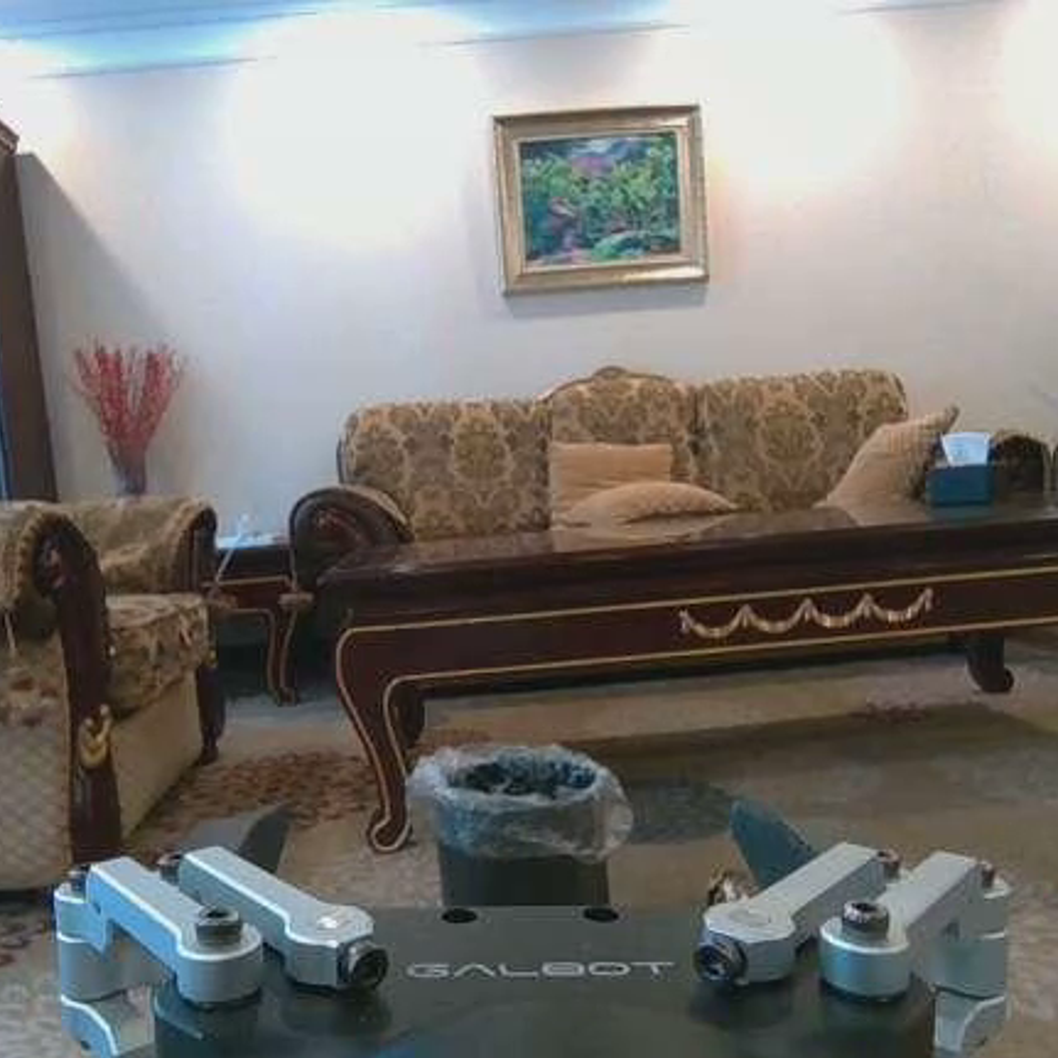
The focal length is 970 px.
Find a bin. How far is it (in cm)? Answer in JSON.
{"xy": [516, 818], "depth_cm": 114.4}
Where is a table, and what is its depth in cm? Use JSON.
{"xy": [799, 610], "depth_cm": 172.5}
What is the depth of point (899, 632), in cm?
173.7
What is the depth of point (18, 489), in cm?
343.7
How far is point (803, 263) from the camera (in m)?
3.76
